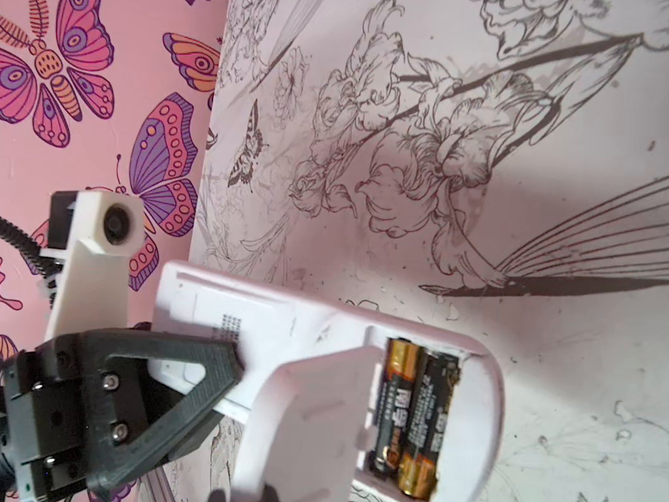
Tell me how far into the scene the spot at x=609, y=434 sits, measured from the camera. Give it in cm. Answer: ~16.9 cm.
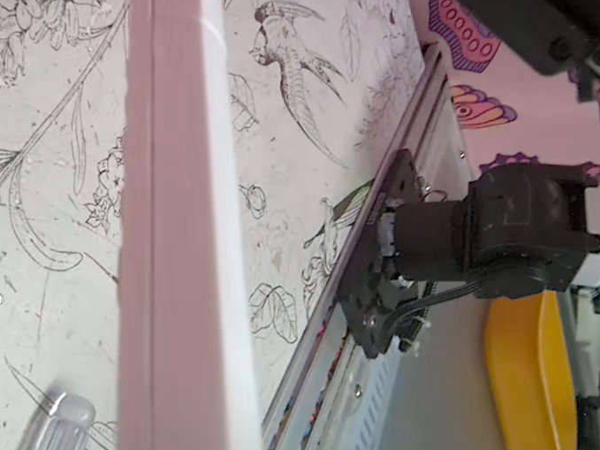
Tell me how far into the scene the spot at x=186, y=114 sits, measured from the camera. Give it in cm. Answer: ~8.8 cm.
